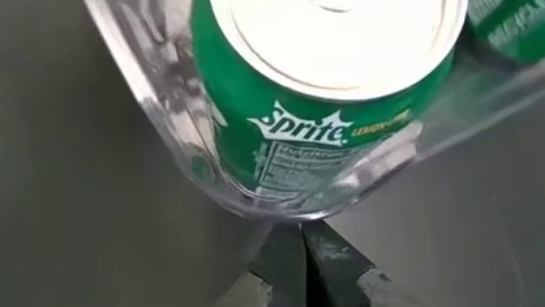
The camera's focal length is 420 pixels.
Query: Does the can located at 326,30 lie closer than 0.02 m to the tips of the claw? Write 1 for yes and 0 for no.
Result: 0
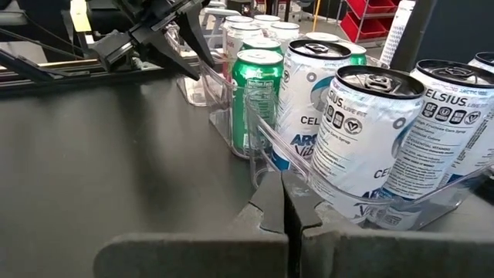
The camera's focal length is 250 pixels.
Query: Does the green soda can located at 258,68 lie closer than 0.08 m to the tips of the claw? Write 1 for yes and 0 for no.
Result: 0
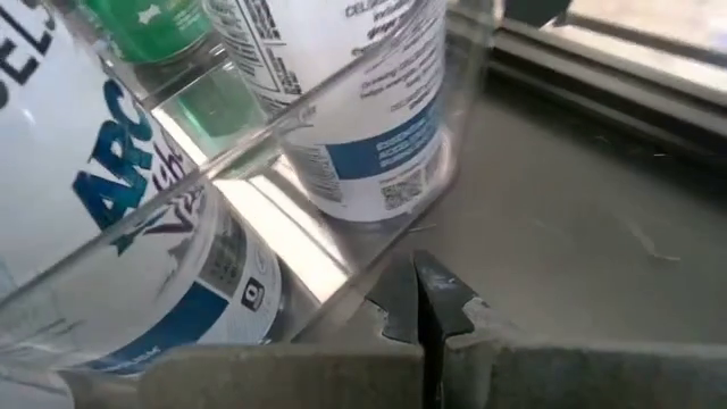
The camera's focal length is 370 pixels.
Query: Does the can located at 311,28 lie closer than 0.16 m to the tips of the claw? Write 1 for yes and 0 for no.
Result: 1
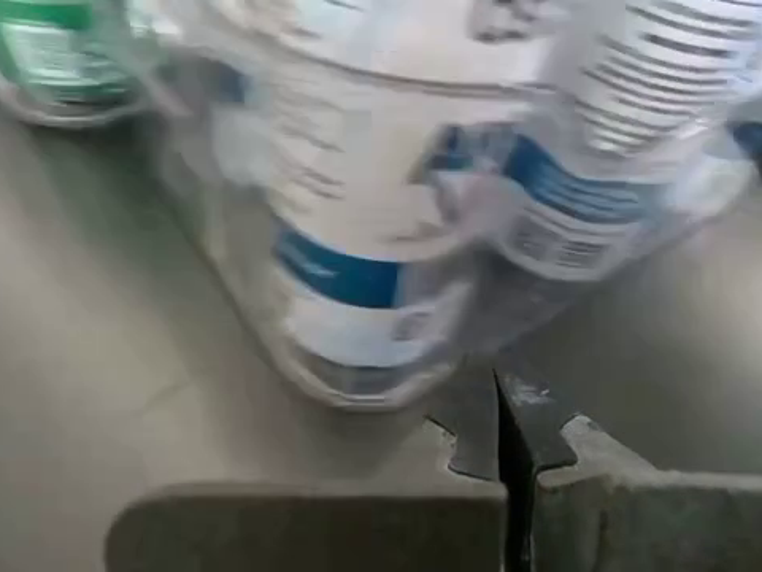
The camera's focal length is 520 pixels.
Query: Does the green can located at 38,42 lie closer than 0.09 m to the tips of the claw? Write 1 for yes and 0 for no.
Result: 0
